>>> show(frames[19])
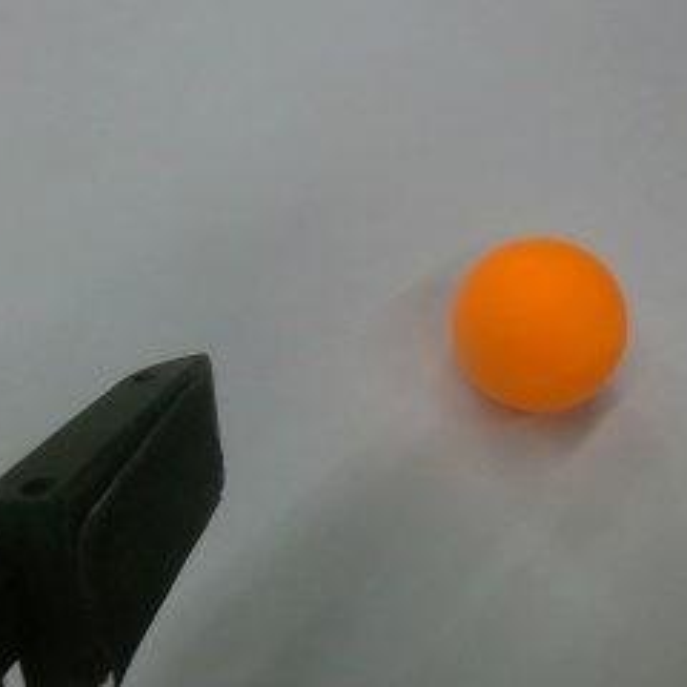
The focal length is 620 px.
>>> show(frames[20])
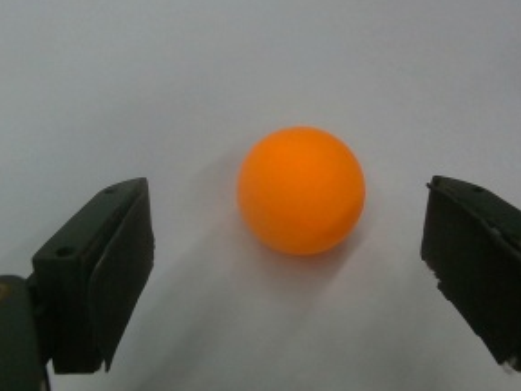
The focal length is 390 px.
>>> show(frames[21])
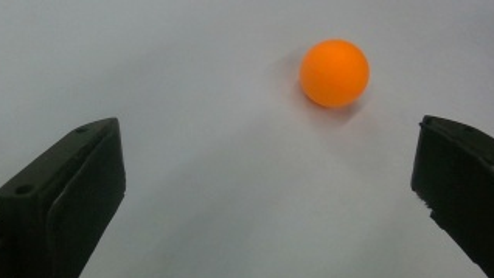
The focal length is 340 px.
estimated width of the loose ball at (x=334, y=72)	4 centimeters
